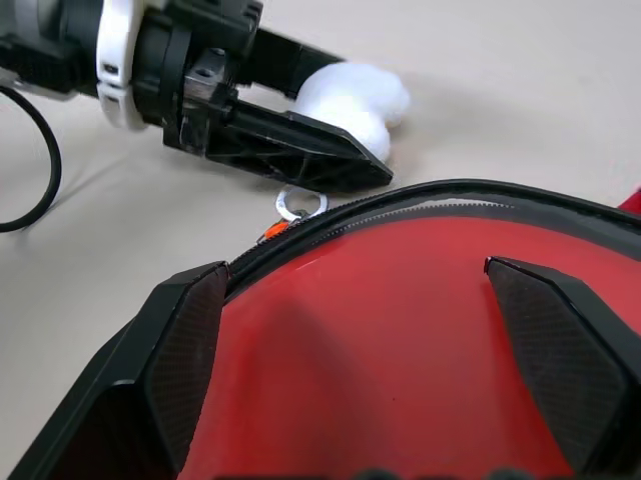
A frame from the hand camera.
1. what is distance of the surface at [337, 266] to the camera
Approximately 114 millimeters.
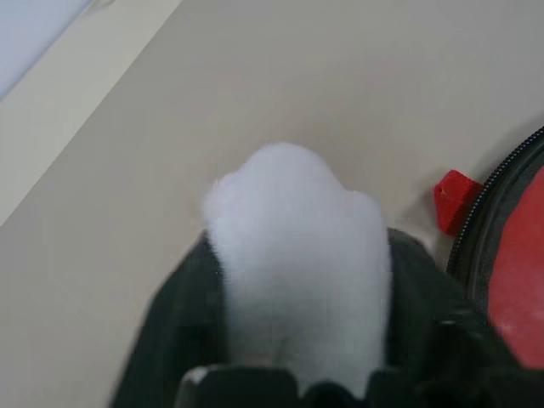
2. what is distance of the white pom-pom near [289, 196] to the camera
Approximately 73 millimeters.
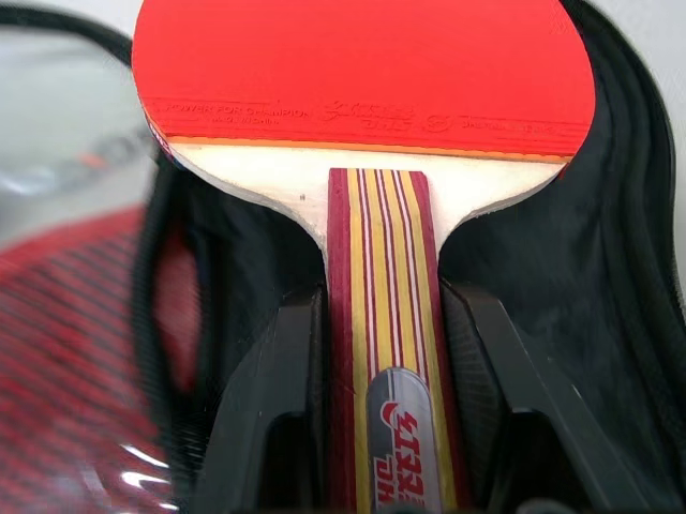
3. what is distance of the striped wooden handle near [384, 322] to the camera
Approximately 80 millimeters.
